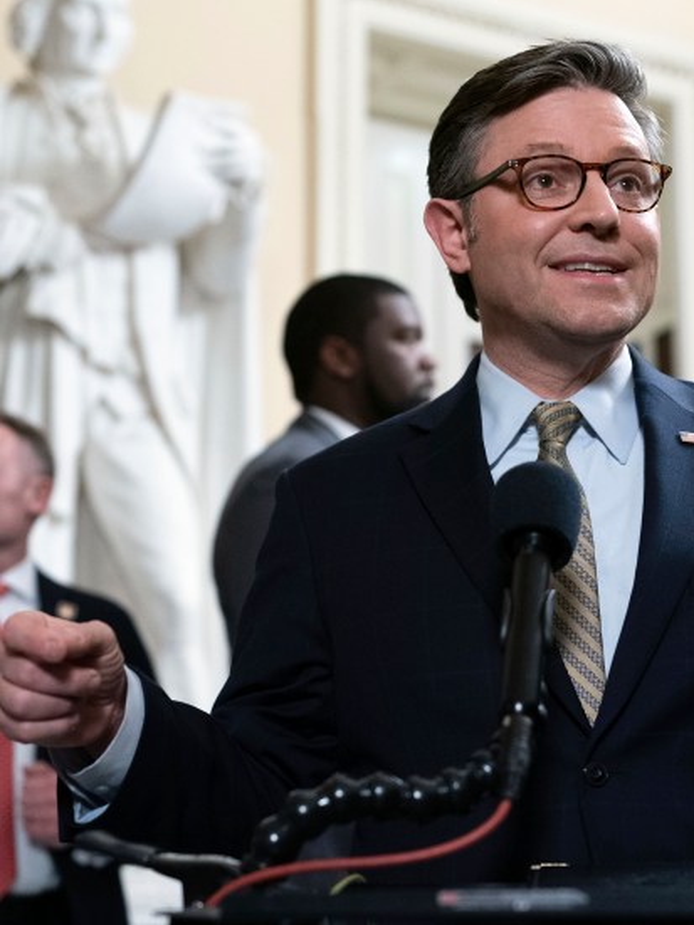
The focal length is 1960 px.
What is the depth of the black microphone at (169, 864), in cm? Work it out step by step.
Edge pixels: (74, 842), (237, 875)
Actual span parallel to the image plane ≈ 12.2 cm
Span in the image = √((237 - 74)² + (875 - 842)²) = 166 px
Depth = focal length · actual span / span in the image = 1960 · 12.2 / 166 = 144.0 cm
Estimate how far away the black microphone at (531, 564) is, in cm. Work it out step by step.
Edge pixels: (516, 468), (516, 798)
Actual span parallel to the image plane ≈ 25.2 cm
Span in the image = 798 - 468 = 330 px
Depth = focal length · actual span / span in the image = 1960 · 25.2 / 330 = 149.7 cm
